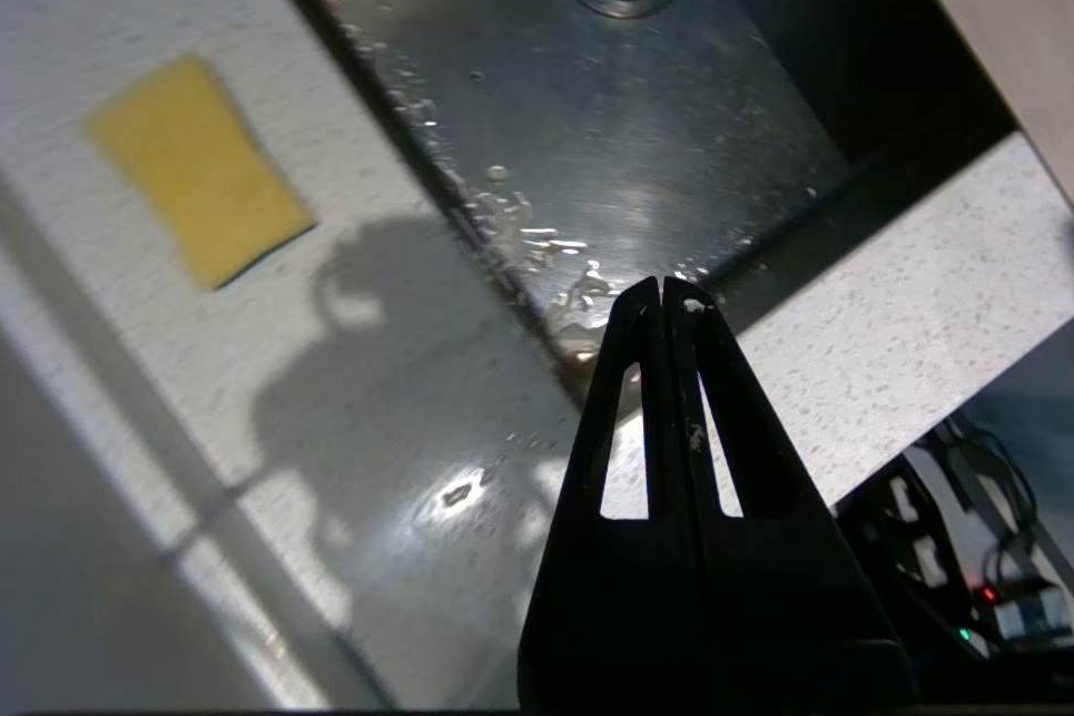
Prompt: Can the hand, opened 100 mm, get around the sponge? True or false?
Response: True

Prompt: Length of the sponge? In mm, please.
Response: 102 mm

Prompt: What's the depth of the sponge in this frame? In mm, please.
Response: 340 mm

